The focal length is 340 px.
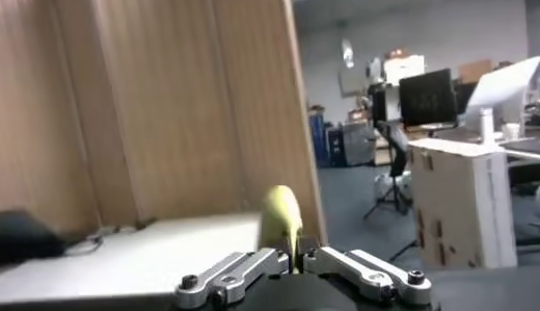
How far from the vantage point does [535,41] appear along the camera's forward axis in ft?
18.800

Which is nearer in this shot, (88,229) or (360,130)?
(88,229)

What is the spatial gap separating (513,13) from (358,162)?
145.03 inches

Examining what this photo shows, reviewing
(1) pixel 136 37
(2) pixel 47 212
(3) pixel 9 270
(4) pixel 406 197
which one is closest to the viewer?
(3) pixel 9 270

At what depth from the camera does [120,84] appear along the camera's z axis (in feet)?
4.842

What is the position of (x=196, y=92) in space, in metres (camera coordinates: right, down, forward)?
(-0.312, -0.269, 1.470)

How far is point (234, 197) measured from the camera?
1527mm

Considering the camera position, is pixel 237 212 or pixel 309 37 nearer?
pixel 237 212

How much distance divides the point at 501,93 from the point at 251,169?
1.964m

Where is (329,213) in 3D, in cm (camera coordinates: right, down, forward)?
(67.8, 66.0, 383.9)

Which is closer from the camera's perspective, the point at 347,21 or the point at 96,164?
the point at 96,164

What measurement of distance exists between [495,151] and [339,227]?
234.4 cm

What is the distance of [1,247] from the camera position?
45.15 inches

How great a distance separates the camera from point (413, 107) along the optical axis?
2.192 meters

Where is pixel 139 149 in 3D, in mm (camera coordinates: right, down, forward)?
(-572, -26, 1513)

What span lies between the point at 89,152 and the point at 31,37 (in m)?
0.602

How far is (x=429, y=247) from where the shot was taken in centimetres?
177.6

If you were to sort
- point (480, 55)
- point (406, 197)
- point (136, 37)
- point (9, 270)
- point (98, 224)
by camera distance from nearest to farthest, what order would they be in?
point (9, 270) < point (136, 37) < point (98, 224) < point (406, 197) < point (480, 55)

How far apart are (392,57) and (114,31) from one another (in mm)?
5896

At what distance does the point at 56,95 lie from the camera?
5.760 ft

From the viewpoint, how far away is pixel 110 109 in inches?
67.17

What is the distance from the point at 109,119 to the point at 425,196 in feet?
5.319

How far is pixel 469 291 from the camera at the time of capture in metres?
0.538
